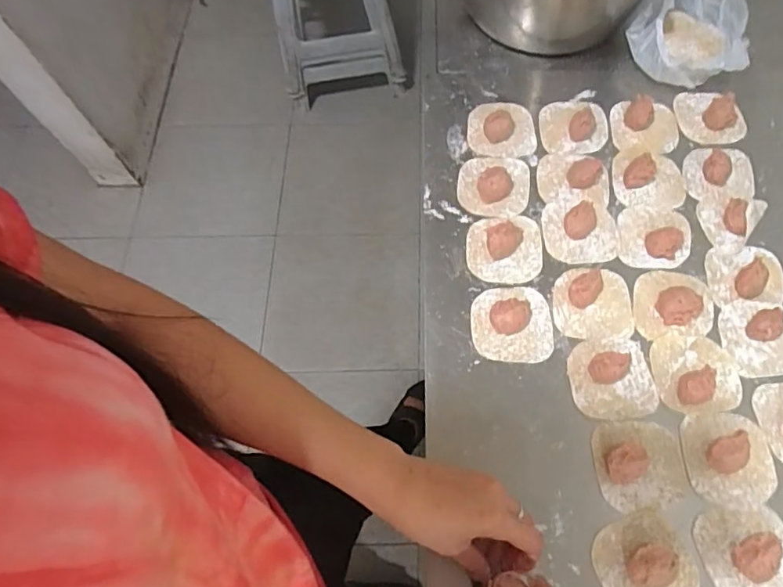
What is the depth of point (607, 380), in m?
0.48
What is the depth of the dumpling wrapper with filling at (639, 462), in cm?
46.6
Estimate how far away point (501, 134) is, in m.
0.60
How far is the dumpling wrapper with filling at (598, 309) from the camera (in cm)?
53.1
